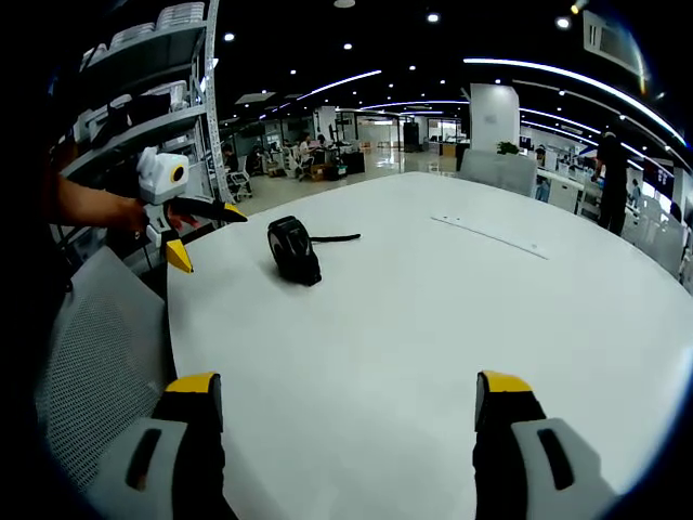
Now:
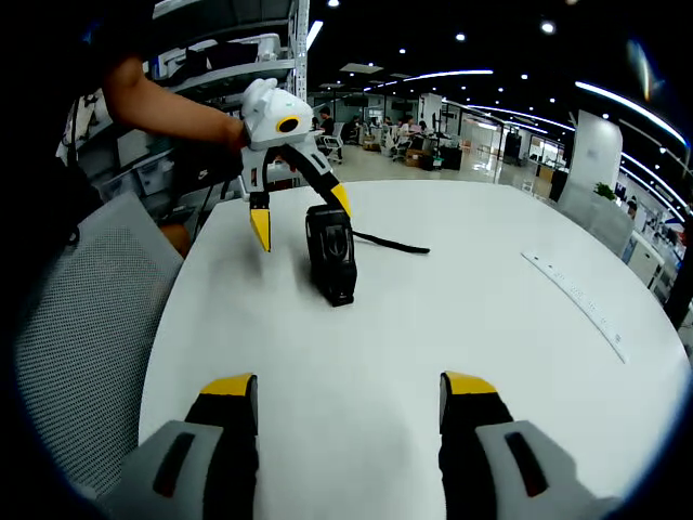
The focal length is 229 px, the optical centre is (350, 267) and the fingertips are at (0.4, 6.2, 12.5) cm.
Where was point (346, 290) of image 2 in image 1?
[316, 271]
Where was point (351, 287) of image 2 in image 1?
[318, 269]
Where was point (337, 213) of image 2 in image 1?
[293, 221]
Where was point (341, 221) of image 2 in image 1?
[298, 225]
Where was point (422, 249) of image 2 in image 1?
[355, 235]
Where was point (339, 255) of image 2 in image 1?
[304, 248]
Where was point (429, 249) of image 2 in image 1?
[360, 234]
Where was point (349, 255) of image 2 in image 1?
[309, 248]
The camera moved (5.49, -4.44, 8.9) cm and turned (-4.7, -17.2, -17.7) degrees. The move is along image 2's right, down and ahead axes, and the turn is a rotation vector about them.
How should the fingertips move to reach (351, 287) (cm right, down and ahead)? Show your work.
In image 1: (318, 269)
Lens distortion: small
With the camera's turn undone = (318, 269) rotated by (4.7, 17.2, 17.7) degrees = (390, 251)
Shift in x = 390 - 351 = 39 px
Pixels from centre = 390 - 350 = 40 px
Depth = (focal length * move right - pixels from centre * move ahead) / shift = (229 * 5.49 - 40 * 8.9) / 39 = (1257.21 - 356) / 39 = 901.21 / 39 = 23.1 cm
Right of the camera = (x - centre x) * depth / focal length = (351 - 350) * 23.1 / 229 = 0.1 cm
Down from the camera = (y - centre y) * depth / focal length = (287 - 267) * 23.1 / 229 = 2.0 cm
Offset = (right, down, depth) - fingertips = (0.1, 2.0, 23.1) - (0.4, 6.2, 12.5) = (-0.3, -4.2, 10.6) cm
Between the fingers? no
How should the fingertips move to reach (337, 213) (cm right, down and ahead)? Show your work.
In image 1: (293, 221)
Lens distortion: small
With the camera's turn undone = (293, 221) rotated by (4.7, 17.2, 17.7) degrees = (381, 198)
Shift in x = 381 - 337 = 44 px
Pixels from centre = 381 - 350 = 31 px
Depth = (focal length * move right - pixels from centre * move ahead) / shift = (229 * 5.49 - 31 * 8.9) / 44 = (1257.21 - 275.9) / 44 = 981.31 / 44 = 22.3 cm
Right of the camera = (x - centre x) * depth / focal length = (337 - 350) * 22.3 / 229 = -1.3 cm
Down from the camera = (y - centre y) * depth / focal length = (213 - 267) * 22.3 / 229 = -5.3 cm
Offset = (right, down, depth) - fingertips = (-1.3, -5.3, 22.3) - (0.4, 6.2, 12.5) = (-1.7, -11.5, 9.8) cm
Between the fingers? no
